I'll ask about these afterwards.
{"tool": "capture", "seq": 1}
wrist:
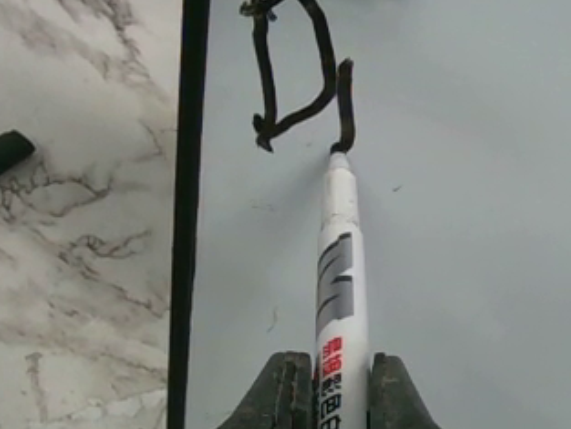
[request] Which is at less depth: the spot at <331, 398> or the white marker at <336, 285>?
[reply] The spot at <331, 398>
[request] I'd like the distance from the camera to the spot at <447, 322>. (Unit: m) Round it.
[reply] 0.23 m
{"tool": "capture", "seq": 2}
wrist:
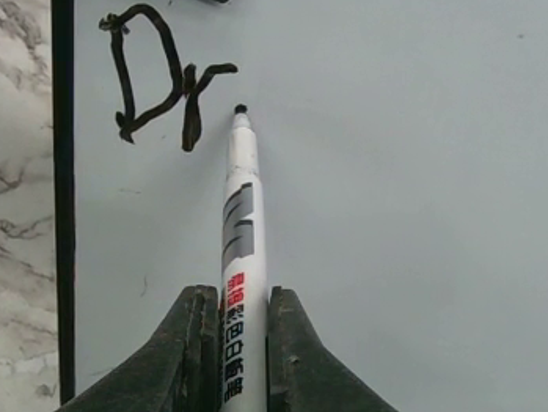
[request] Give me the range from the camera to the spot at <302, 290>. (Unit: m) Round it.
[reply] 0.23 m
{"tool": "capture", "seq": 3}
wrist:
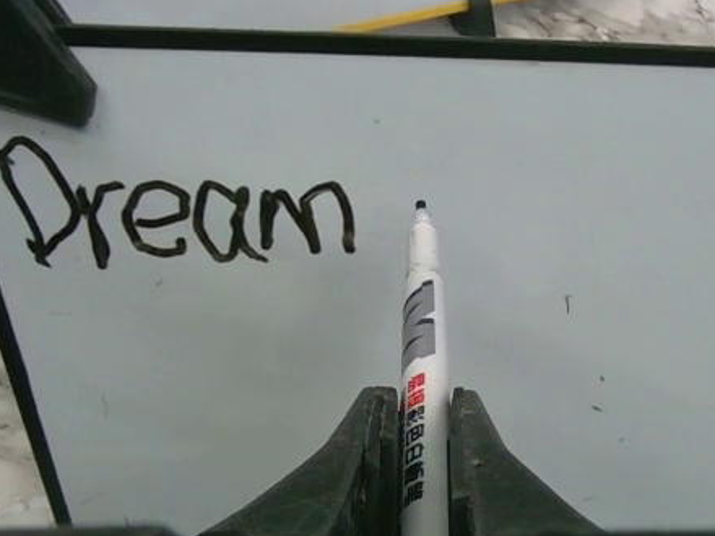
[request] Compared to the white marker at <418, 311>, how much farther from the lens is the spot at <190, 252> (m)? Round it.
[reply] 0.07 m
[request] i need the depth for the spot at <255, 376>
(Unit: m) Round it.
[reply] 0.25 m
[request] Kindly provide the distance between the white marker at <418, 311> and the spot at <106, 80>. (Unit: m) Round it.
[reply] 0.11 m
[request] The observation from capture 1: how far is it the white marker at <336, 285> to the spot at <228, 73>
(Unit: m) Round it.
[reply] 0.06 m
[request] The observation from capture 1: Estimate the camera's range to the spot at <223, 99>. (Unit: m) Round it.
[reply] 0.19 m
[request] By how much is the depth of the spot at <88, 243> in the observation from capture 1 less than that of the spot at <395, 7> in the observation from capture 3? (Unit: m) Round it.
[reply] 0.11 m
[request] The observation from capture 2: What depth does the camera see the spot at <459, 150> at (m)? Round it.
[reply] 0.21 m
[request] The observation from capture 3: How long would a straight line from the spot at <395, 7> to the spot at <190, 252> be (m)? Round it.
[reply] 0.26 m
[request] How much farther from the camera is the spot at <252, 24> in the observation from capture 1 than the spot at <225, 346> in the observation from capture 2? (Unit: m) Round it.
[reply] 0.05 m
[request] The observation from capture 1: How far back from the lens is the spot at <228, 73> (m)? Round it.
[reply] 0.19 m
